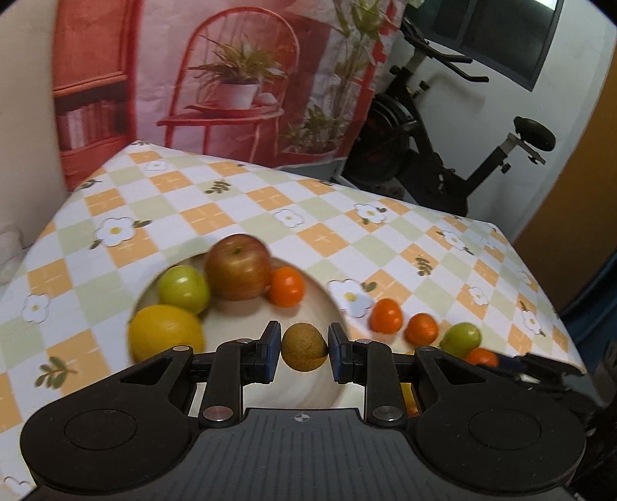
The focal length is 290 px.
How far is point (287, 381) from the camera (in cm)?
23.6
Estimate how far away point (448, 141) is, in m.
1.334
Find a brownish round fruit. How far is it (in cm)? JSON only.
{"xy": [304, 347], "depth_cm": 14.8}
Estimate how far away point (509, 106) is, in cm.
100.8
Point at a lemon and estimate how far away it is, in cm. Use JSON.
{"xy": [166, 337], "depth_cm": 18.2}
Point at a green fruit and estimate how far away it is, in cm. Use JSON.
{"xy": [184, 288], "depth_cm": 22.8}
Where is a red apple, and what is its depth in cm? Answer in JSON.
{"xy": [237, 268], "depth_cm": 24.4}
